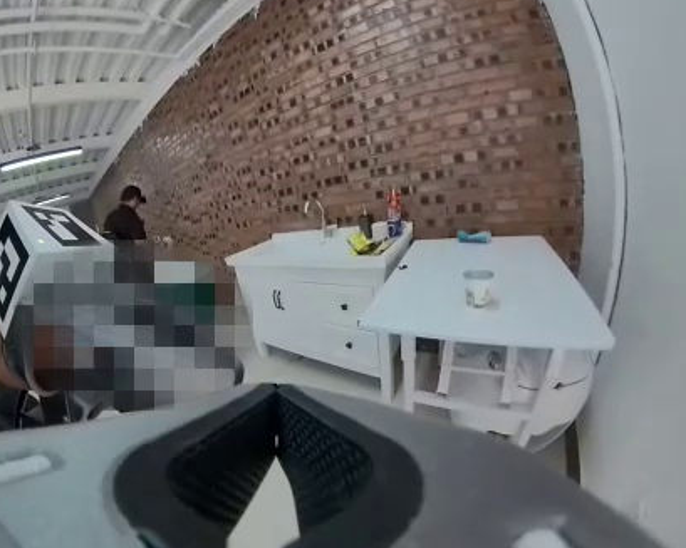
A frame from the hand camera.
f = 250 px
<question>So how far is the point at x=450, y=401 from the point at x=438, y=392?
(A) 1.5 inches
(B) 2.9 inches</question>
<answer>A</answer>
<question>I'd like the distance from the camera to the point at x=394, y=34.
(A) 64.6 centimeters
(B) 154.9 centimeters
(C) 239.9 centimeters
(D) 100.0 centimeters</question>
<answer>D</answer>
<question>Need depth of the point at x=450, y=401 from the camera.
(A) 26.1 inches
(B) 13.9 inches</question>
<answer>A</answer>
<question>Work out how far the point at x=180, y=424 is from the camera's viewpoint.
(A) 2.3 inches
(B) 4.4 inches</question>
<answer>A</answer>
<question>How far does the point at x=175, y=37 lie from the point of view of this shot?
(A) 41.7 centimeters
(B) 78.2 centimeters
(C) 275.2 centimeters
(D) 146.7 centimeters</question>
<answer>D</answer>
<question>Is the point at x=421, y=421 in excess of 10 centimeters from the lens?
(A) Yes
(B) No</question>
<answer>B</answer>
